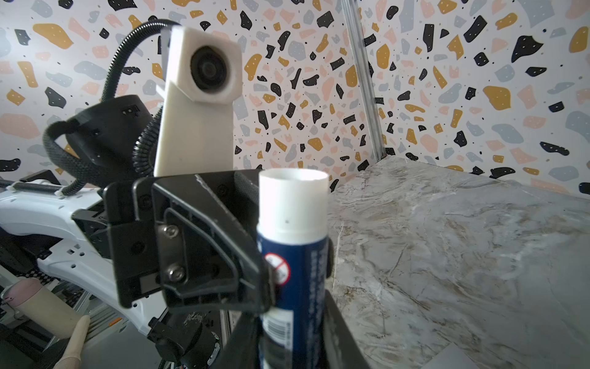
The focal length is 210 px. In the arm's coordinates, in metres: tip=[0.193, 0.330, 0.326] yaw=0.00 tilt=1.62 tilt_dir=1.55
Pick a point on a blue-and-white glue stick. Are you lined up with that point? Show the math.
Blue-and-white glue stick: at (293, 190)
Where the gripper would land if it went straight down: (288, 301)
Gap right in the image ~ 0.022 m
Gap up in the image ~ -0.012 m, after correcting for the viewing angle (in raw pixels, the point is above the landing spot)
Image right, in the arm's axes = (cos(yaw), sin(yaw)) = (cos(0.00), sin(0.00)) = (1.000, 0.000)
Image up, in the arm's axes = (-sin(yaw), cos(yaw)) = (0.000, 1.000)
Move = gap right * image right + gap up * image up = 0.022 * (1.000, 0.000) + (-0.012) * (0.000, 1.000) = (0.022, -0.012) m
Goal = tip + move = (0.193, 0.330) + (0.022, -0.012) = (0.215, 0.318) m
Length of the move = sqrt(0.022**2 + (-0.012)**2) = 0.025 m
Lined up (within 0.02 m)? 0.025 >= 0.02, so no
